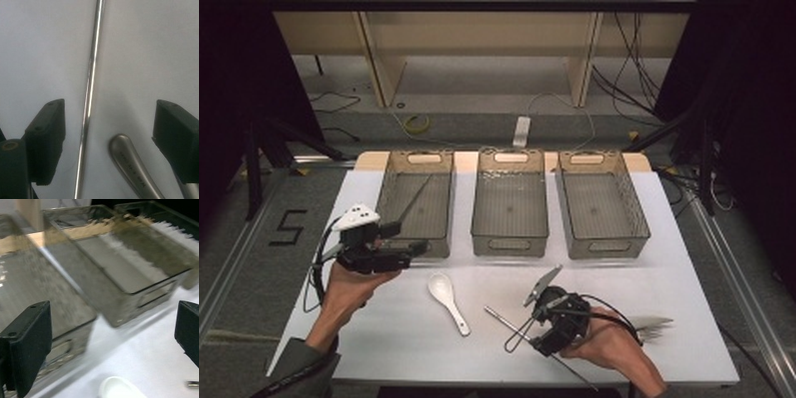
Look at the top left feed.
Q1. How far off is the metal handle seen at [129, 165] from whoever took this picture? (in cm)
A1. 13 cm.

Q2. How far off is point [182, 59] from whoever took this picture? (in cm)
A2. 14 cm.

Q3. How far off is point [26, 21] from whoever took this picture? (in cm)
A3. 14 cm.

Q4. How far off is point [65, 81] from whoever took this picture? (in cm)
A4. 14 cm.

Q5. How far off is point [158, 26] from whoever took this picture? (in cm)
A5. 14 cm.

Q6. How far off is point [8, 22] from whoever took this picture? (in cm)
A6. 14 cm.

